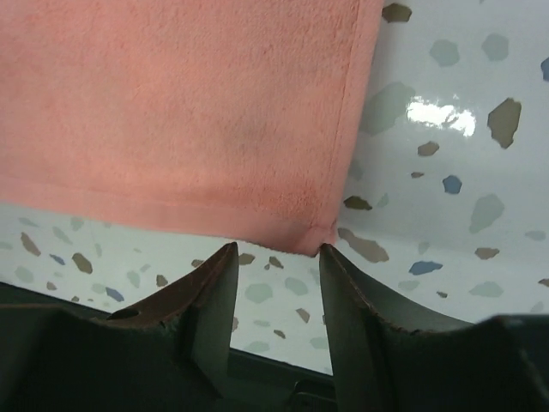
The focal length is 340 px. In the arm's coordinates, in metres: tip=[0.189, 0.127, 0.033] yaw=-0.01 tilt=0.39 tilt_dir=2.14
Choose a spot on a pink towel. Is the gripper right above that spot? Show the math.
Pink towel: at (190, 116)
Where the gripper would land: (288, 223)
Error right in the picture ~ -0.046 m
Error up in the picture ~ 0.051 m
Picture right, in the arm's axes = (cos(yaw), sin(yaw)) = (cos(-0.01), sin(-0.01)) = (1.000, -0.010)
Picture up, in the arm's axes = (-sin(yaw), cos(yaw)) = (0.010, 1.000)
Move = error right * picture right + error up * picture up = -0.046 * (1.000, -0.010) + 0.051 * (0.010, 1.000) = (-0.045, 0.051) m
Target = tip + move = (0.189, 0.127) + (-0.045, 0.051) = (0.144, 0.178) m
Distance to move = sqrt((-0.045)**2 + 0.051**2) = 0.068 m
Lined up (within 0.02 m)? 0.068 >= 0.02, so no
